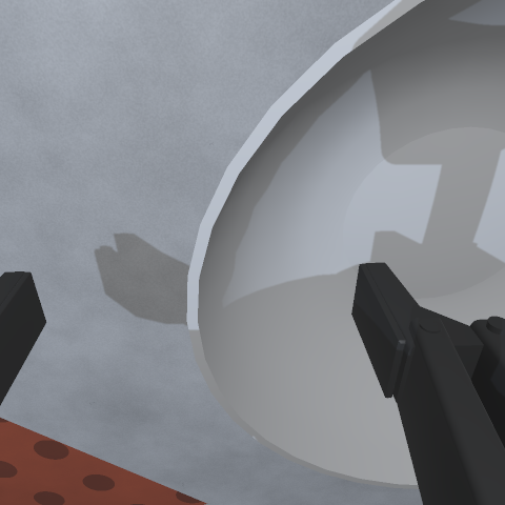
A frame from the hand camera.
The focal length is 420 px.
(1) Would the bowl @ x=403, y=188 remain out ahead of the end effector after it moves 27 mm forward?
Solution: Yep
(2) Which way is the bowl @ x=403, y=188, left or right of the gripper jaws?
Solution: Pretty sure it's right.
(3) Find the left/right offset of pixel x=236, y=327 relative to the tips of the gripper.
Solution: Looks like 11 mm to the right.
(4) How far must I push the gripper forward so the fingertips line up with pixel x=236, y=327?
Solution: About 12 mm.
